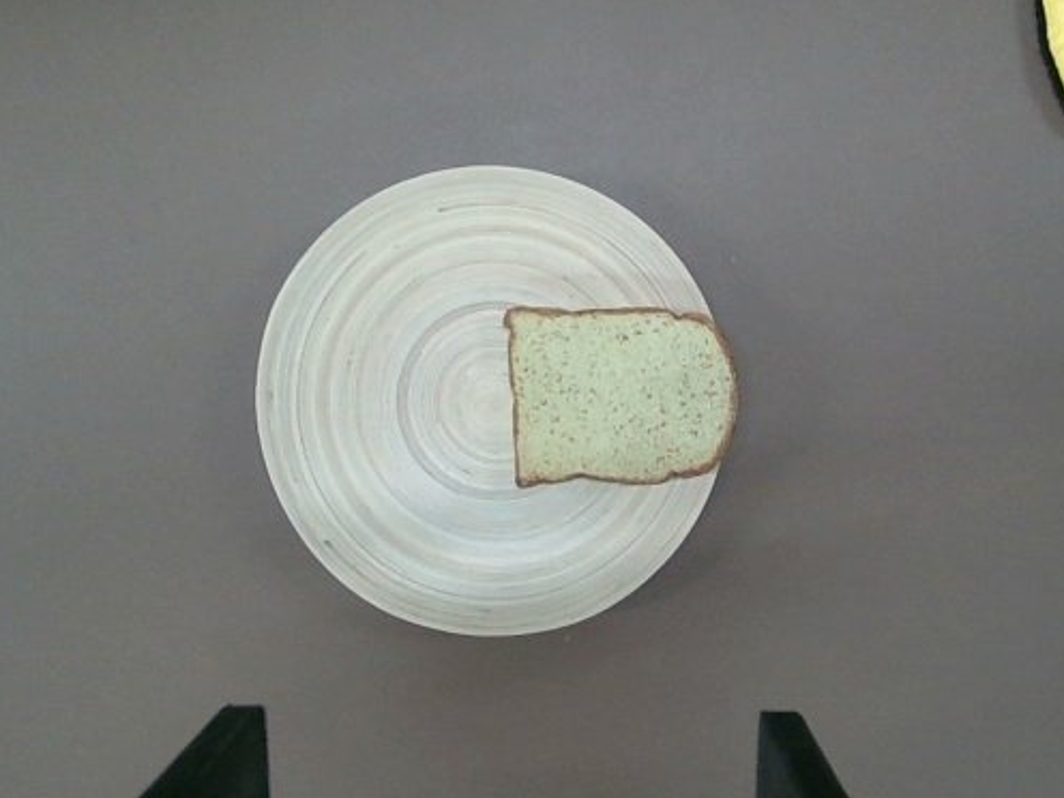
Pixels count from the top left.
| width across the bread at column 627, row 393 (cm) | 14.0 |
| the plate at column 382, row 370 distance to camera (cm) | 54.3 |
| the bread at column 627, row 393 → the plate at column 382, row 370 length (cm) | 16.1 |
